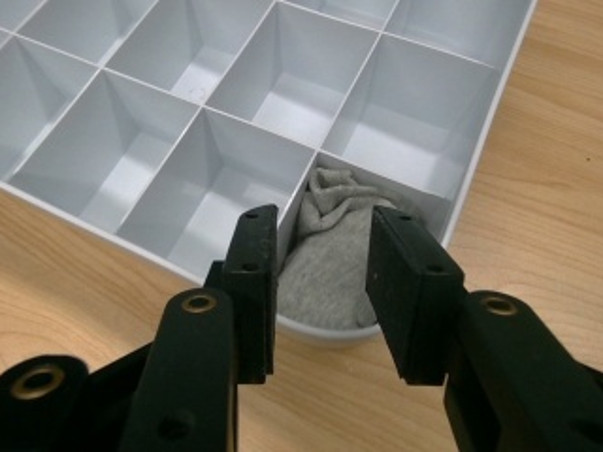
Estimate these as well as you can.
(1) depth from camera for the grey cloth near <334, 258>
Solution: 179 mm
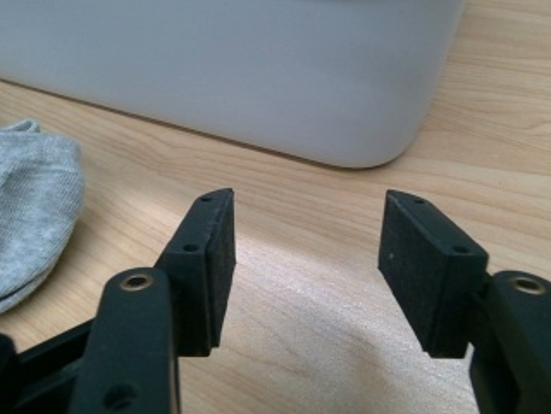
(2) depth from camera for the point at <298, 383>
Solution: 114 mm
